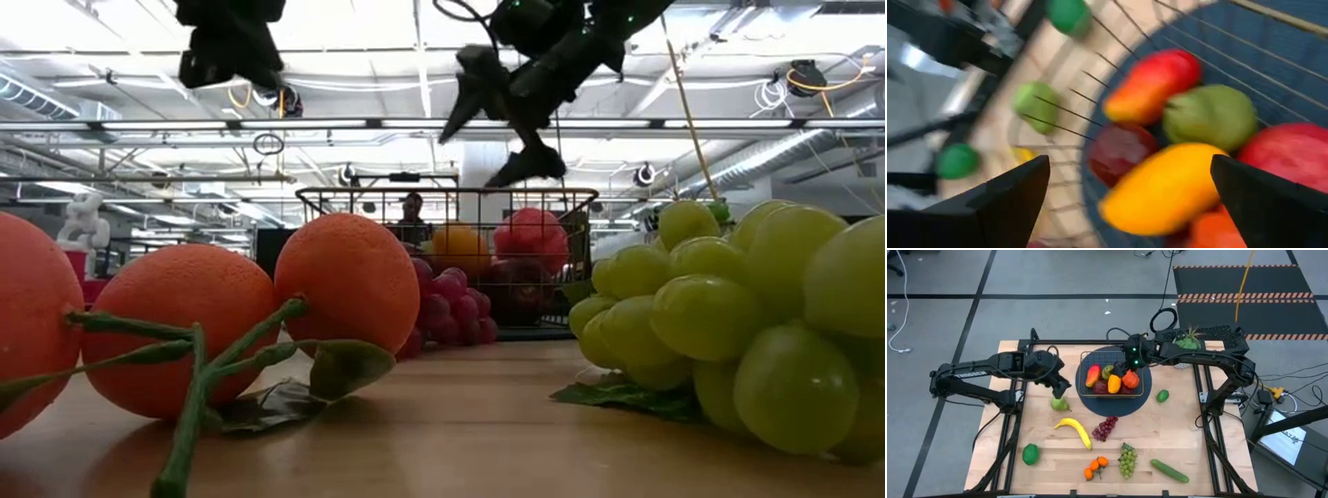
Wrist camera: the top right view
Robot self-check: advance 6 cm in gripper direction; still short of the green fruit located at 1210,113? Return JSON. -> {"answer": true}
Check whether the green fruit located at 1210,113 lies right of the TCP. Return JSON. -> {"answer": true}
How much higher or lower than the tool line is the green fruit located at 1210,113, as seen by the wrist camera? Report lengths in centimetres. Return JSON. Use signs: + is down. -> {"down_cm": -0.1}
